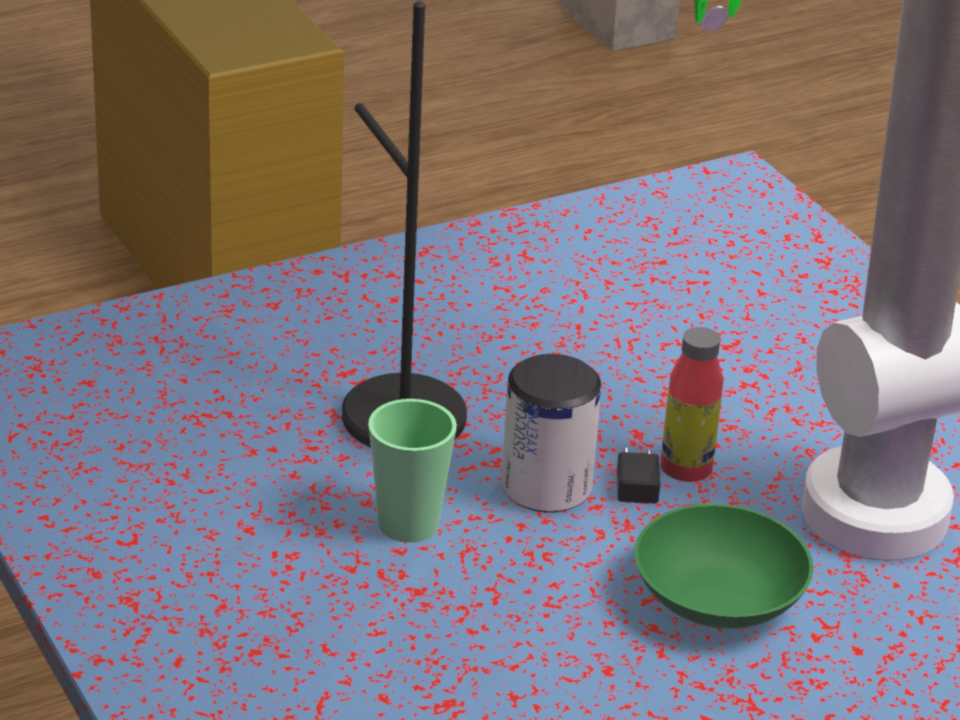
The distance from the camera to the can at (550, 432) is 1.90 m.
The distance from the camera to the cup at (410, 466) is 1.86 m.
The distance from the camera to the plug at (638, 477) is 1.96 m.
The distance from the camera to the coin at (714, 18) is 2.04 m.
